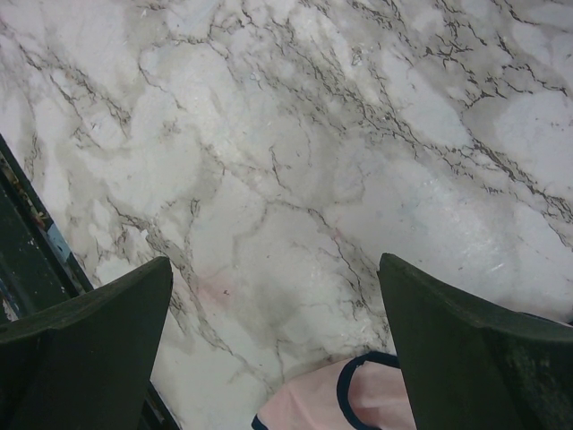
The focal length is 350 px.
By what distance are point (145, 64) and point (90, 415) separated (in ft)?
0.812

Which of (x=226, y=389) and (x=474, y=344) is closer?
(x=474, y=344)

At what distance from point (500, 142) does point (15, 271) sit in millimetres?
407

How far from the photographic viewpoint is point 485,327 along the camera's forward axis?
2.81 inches

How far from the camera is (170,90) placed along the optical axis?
25.9cm

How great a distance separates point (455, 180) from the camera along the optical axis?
0.700 feet

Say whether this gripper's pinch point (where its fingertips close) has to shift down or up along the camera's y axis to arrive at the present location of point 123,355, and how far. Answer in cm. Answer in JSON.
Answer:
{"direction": "down", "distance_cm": 2.1}

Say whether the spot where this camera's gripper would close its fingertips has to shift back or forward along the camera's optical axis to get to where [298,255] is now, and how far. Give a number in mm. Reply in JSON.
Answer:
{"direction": "forward", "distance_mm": 96}

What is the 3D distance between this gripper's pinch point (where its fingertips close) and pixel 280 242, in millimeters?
99

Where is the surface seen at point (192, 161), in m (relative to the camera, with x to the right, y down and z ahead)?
(-0.071, -0.041, 0.260)

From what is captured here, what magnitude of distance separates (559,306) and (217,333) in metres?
0.227

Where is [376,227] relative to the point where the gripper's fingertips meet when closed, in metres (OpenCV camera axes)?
(0.063, -0.013, 0.080)

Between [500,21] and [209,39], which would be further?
[209,39]

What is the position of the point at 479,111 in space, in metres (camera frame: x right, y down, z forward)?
(0.113, -0.062, 0.206)

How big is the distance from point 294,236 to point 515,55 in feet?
0.559

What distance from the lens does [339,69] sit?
0.225m

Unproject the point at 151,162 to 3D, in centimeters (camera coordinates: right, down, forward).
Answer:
(-10.5, -4.2, 26.9)

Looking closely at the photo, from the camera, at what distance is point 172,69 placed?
0.842ft

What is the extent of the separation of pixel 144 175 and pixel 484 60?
0.800ft

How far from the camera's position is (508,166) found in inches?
8.06

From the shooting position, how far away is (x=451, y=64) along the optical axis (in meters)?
0.207

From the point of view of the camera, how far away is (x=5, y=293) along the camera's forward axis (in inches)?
12.79

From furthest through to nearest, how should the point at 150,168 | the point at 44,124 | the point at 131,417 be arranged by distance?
the point at 44,124 > the point at 150,168 > the point at 131,417

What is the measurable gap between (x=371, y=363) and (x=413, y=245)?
84 mm

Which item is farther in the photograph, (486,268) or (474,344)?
(486,268)

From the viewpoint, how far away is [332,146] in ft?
0.759

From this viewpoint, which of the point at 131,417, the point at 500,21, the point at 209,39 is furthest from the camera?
the point at 209,39
